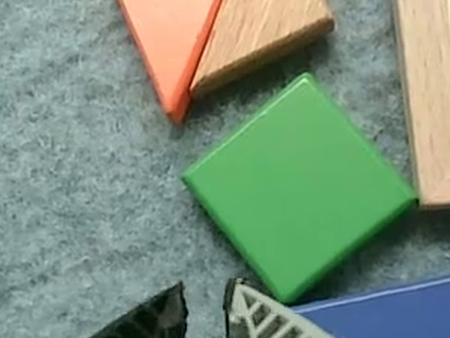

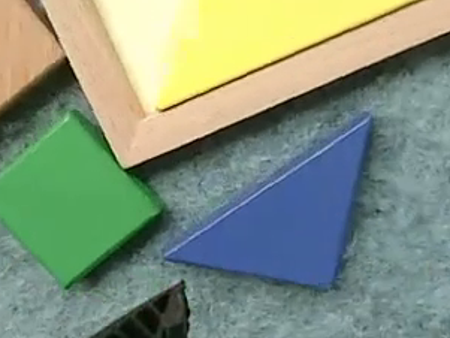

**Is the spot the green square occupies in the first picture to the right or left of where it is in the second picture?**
Right

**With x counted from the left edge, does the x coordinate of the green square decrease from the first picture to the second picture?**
Yes

